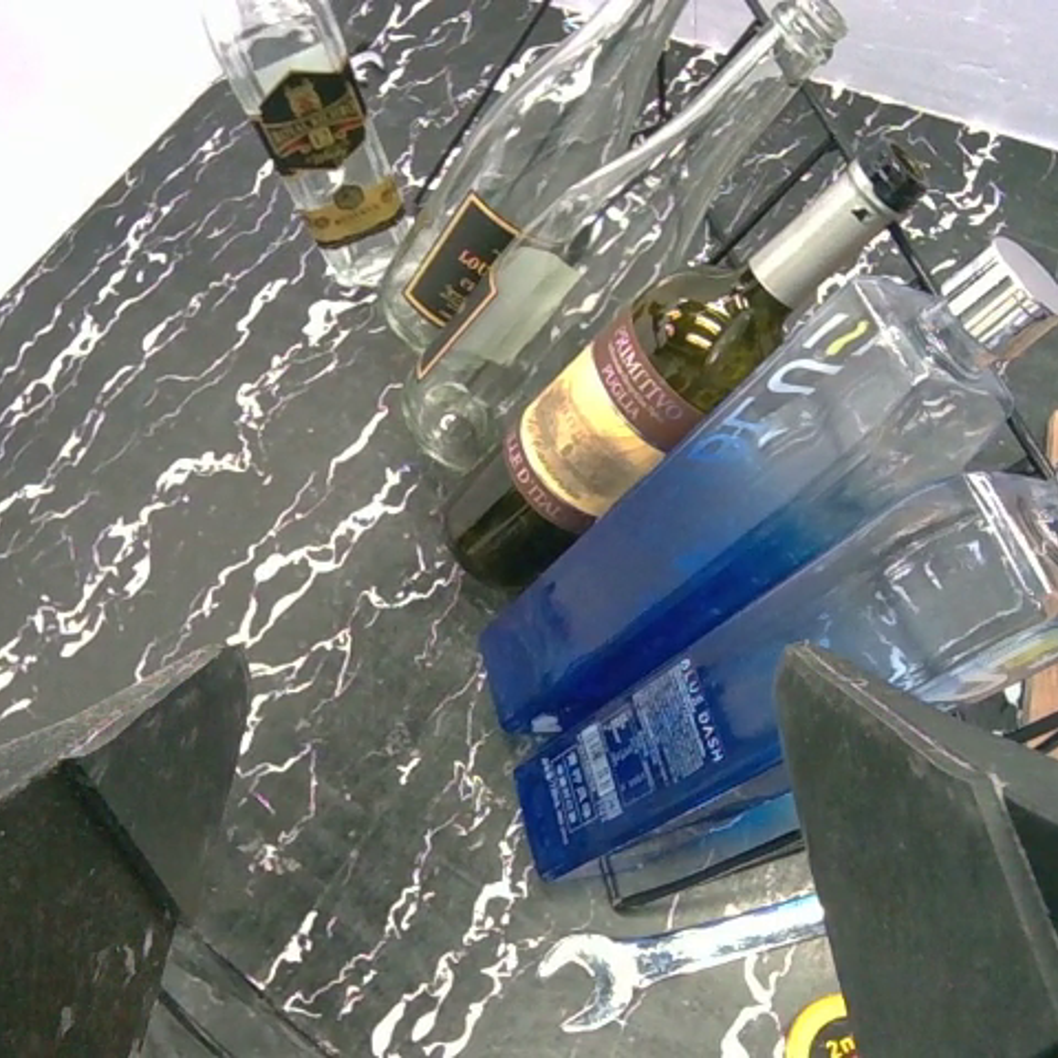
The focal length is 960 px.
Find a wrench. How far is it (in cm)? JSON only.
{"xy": [627, 964], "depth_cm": 46.2}
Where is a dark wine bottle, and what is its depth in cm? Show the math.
Pixel: (673, 353)
Opposite edges: (459, 560), (893, 142)
Size in pixels = √((893 - 459)² + (560 - 142)²) = 603 px
Actual size ≈ 28.6 cm
Distance from the camera = focal length · actual size / size in pixels = 960 · 28.6 / 603 = 45.5 cm
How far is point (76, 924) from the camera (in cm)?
9.3
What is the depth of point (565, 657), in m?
0.445
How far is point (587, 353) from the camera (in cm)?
44.8
